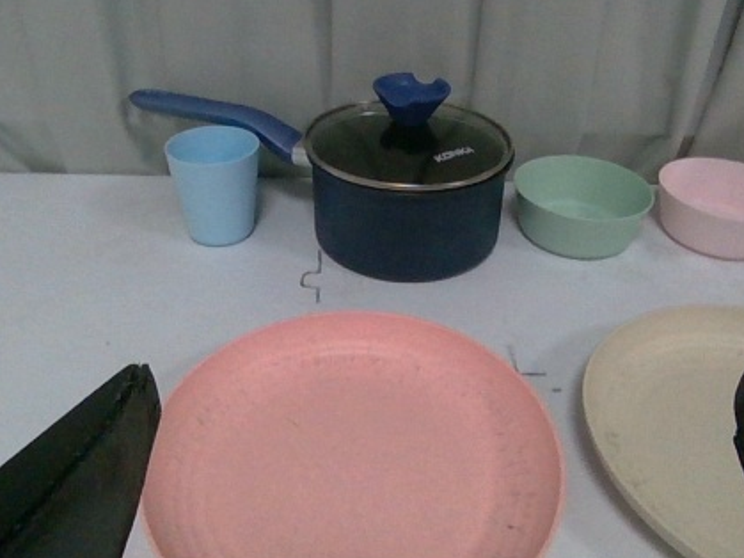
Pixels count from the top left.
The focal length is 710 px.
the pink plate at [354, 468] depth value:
40.6 centimeters
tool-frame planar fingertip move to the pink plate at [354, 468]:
1.6 centimeters to the left and 25.6 centimeters down
